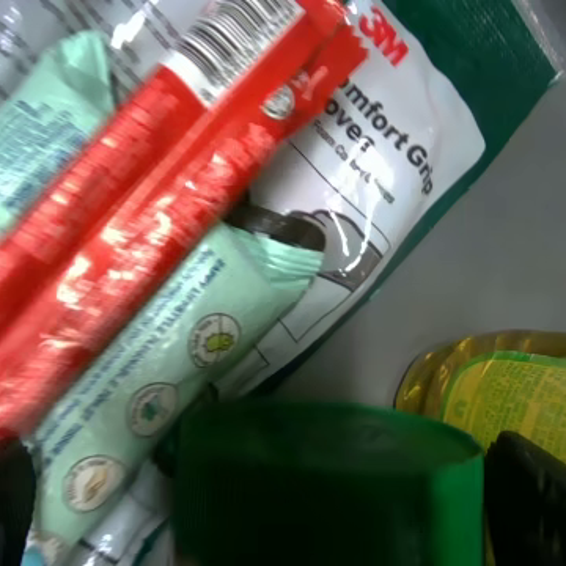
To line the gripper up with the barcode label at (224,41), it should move 0.01 m left and 0.07 m up.
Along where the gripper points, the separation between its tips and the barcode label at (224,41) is 0.04 m.
